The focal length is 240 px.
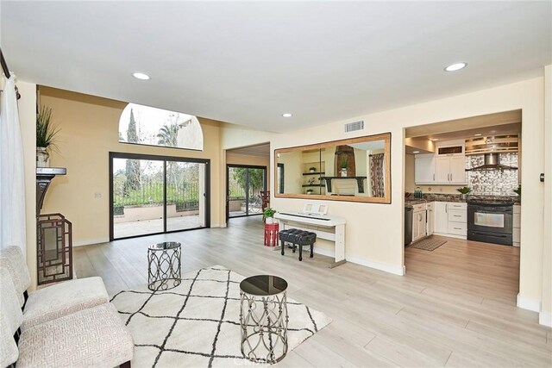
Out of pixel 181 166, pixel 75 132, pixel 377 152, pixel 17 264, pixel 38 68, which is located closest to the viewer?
pixel 17 264

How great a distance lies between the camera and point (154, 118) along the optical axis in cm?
636

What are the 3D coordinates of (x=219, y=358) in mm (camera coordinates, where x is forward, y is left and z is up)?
(1914, 446, -1375)

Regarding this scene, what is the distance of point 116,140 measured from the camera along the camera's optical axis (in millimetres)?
5688

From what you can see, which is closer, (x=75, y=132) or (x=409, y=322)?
(x=409, y=322)

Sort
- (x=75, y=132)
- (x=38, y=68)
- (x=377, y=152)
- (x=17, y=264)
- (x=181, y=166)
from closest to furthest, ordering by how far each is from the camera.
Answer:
(x=17, y=264), (x=38, y=68), (x=377, y=152), (x=75, y=132), (x=181, y=166)

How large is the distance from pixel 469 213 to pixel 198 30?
6.79 m

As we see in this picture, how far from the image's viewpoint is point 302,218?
15.2ft

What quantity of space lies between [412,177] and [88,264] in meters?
7.96

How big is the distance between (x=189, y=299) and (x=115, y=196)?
162 inches

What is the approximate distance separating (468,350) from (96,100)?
7309 mm

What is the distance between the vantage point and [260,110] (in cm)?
382

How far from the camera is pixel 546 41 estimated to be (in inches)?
76.7

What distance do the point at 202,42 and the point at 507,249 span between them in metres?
6.67

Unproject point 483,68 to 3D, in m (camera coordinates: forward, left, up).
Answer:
(2.39, -2.05, 1.14)

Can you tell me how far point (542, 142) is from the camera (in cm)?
257

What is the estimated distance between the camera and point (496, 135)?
574cm

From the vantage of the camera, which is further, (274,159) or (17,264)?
(274,159)

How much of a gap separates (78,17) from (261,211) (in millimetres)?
9148

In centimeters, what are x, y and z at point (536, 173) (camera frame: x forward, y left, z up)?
(261, -281, 11)

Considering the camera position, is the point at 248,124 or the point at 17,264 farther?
the point at 248,124

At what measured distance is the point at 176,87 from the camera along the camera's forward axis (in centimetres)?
286

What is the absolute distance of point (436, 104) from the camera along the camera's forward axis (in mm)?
3340
